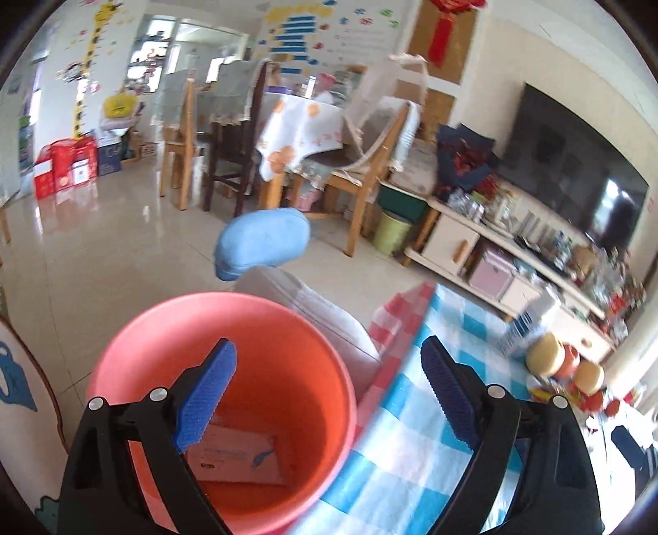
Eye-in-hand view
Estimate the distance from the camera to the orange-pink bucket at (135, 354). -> 171 millimetres
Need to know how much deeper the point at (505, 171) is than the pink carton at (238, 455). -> 935 millimetres
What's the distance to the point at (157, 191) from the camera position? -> 1563 millimetres
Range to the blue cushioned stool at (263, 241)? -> 489 millimetres
